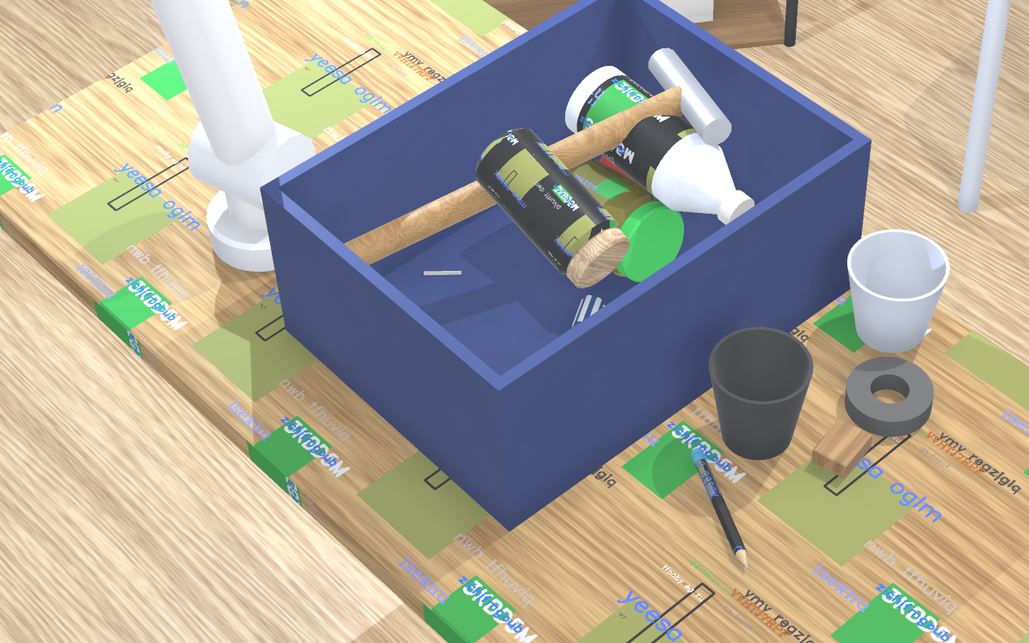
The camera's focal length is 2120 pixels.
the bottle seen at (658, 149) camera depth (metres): 1.76
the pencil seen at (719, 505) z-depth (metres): 1.68
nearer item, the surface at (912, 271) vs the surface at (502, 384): surface at (502, 384)
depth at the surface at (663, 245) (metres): 1.80
